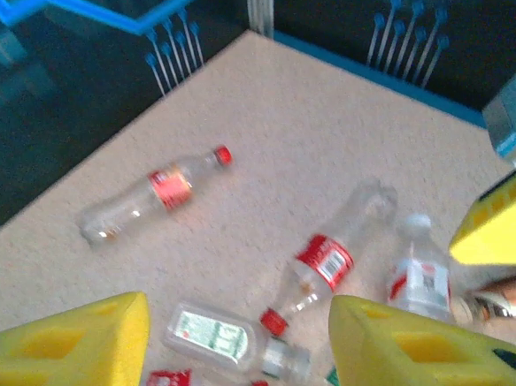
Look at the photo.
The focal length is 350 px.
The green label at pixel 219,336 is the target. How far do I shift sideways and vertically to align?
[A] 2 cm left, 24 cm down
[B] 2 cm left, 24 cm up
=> A
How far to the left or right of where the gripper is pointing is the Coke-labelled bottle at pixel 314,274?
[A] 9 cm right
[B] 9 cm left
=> A
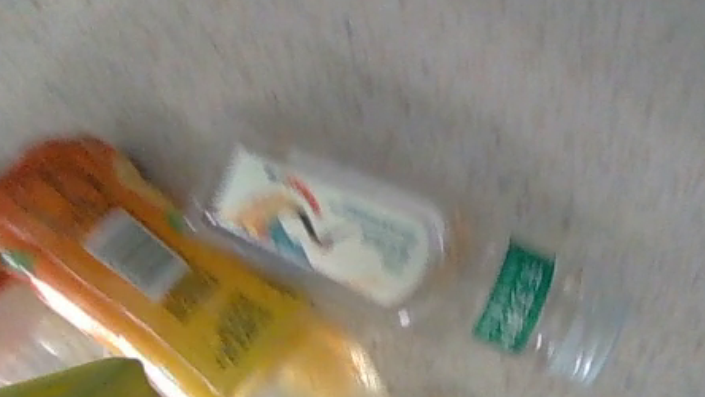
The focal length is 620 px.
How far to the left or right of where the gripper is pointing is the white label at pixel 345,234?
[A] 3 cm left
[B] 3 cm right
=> A
